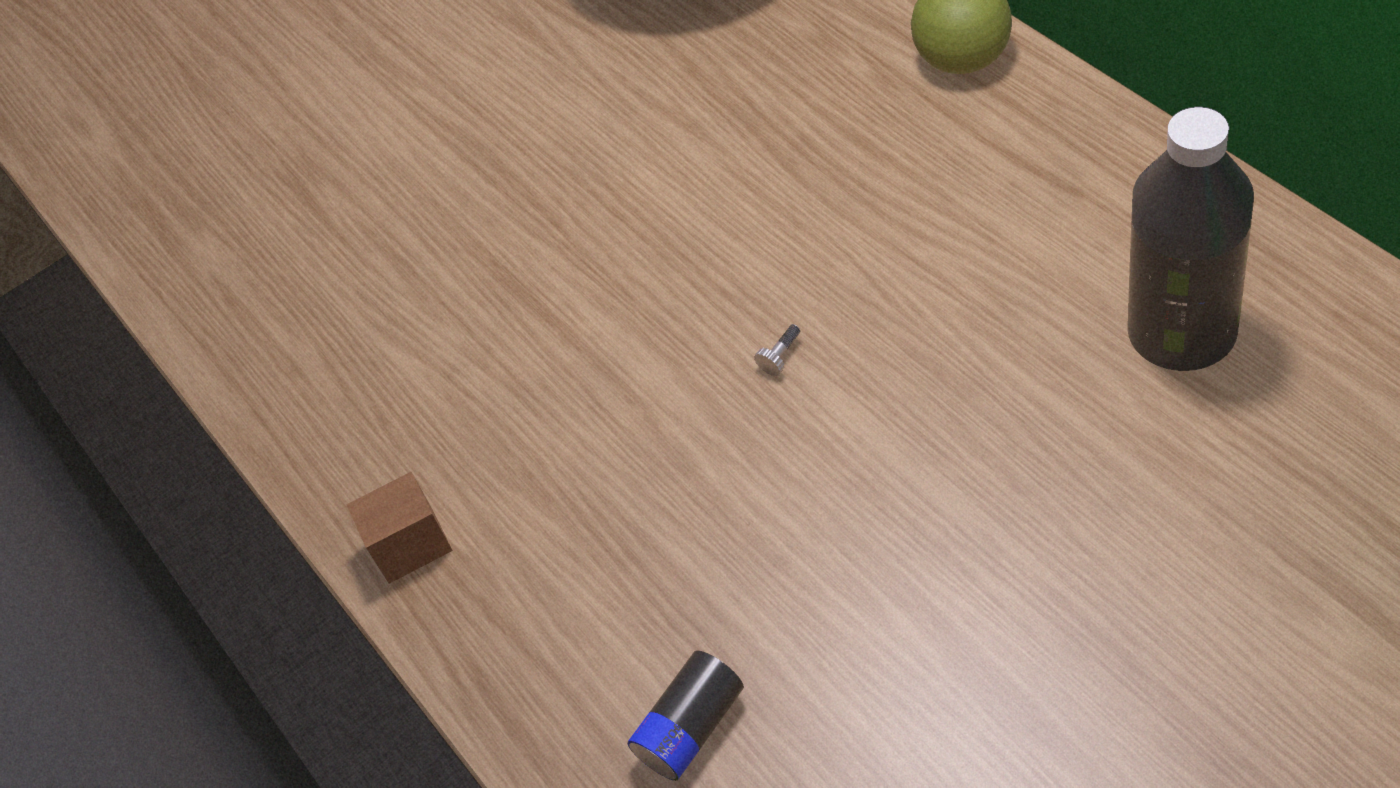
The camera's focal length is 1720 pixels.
the point at column 222, row 206 z distance from camera (inches):
48
the bottle at column 1189, row 247 depth (from camera) (inches):
36
lens-to-battery at column 685, row 715 distance (inches):
35
